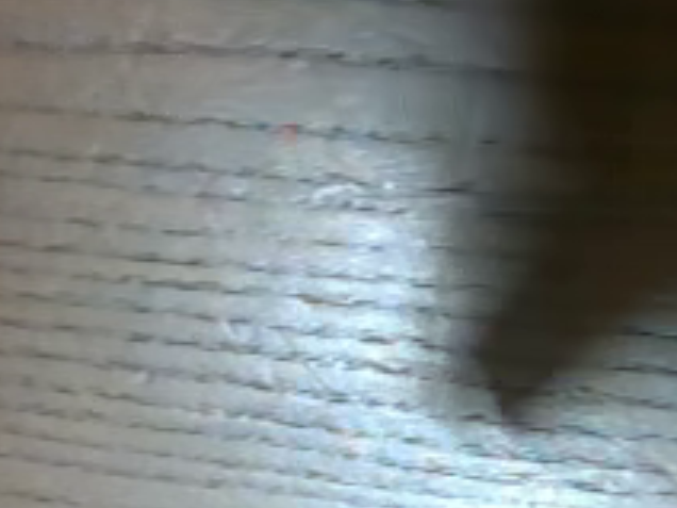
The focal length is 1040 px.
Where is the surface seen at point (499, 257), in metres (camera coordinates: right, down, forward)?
(0.015, 0.000, 0.098)

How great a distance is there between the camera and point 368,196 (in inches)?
3.93

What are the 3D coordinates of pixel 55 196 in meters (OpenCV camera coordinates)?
(-0.029, -0.006, 0.109)

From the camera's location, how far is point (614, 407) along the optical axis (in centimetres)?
10.1

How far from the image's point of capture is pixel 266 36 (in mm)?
95

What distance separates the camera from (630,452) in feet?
0.338

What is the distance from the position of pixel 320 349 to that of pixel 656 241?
0.118ft

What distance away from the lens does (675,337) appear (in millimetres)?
96

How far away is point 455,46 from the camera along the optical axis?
9.1 centimetres

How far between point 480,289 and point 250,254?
0.024 metres

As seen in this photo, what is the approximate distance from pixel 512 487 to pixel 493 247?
0.028 m

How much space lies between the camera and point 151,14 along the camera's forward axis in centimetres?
9.7

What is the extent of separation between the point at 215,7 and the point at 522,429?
0.051 metres

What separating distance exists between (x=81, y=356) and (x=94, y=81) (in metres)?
0.033

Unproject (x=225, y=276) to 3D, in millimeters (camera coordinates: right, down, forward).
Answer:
(-12, 2, 108)

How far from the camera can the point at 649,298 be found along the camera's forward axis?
96 mm

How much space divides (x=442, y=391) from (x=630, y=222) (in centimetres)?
2.7

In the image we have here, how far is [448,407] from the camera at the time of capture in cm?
10.7
